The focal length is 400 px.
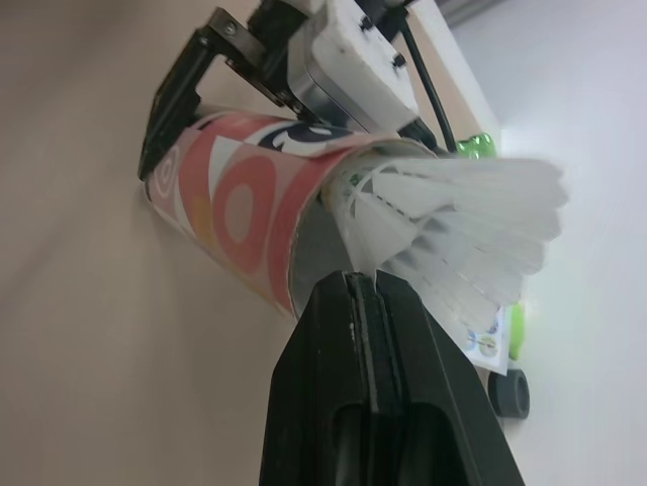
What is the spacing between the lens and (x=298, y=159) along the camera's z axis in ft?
0.360

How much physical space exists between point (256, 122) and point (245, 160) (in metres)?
0.027

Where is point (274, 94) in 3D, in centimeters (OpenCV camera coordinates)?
(-2.4, -6.8, 18.0)

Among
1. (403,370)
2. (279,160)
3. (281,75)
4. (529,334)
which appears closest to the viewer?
(403,370)

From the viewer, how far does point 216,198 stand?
0.455 feet

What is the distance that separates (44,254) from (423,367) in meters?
0.180

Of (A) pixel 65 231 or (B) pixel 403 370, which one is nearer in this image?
(B) pixel 403 370

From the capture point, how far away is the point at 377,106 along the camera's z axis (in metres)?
0.142

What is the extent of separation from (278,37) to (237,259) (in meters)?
0.102

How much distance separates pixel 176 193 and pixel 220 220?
1.74 inches

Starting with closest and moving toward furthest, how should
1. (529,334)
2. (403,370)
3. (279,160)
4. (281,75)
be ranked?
(403,370)
(279,160)
(281,75)
(529,334)

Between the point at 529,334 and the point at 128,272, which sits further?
the point at 529,334

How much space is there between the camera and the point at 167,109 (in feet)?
0.589

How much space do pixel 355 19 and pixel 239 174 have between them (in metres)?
0.070

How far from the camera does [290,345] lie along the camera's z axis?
0.071m

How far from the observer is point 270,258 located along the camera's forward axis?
111 mm

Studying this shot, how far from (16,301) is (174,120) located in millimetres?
101

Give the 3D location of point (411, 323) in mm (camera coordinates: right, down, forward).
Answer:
(15, 14, 69)

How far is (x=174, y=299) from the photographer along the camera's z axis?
21.5cm

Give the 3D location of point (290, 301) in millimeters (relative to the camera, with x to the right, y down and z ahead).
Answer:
(-10, 15, 109)

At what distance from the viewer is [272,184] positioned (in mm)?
114

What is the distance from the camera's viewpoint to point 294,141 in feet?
0.391
